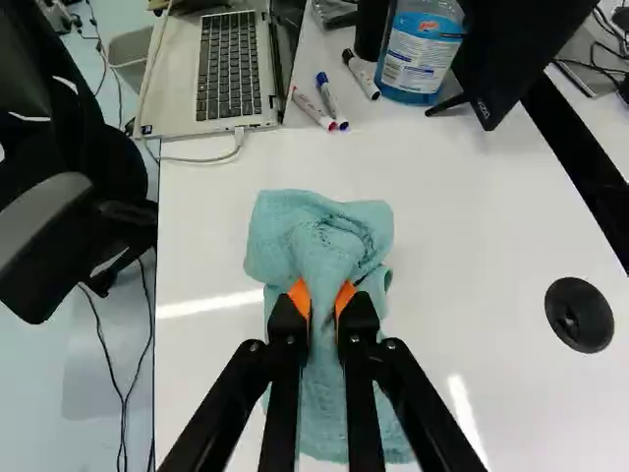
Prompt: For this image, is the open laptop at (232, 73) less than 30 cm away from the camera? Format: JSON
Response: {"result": false}

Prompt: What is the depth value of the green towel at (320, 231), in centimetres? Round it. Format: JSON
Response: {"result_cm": 16}

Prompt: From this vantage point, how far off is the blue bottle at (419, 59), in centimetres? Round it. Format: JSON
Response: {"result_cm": 33}

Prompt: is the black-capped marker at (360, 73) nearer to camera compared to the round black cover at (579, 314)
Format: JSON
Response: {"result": false}

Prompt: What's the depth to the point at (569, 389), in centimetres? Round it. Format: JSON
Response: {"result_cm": 25}

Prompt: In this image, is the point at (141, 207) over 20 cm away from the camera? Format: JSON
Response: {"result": true}

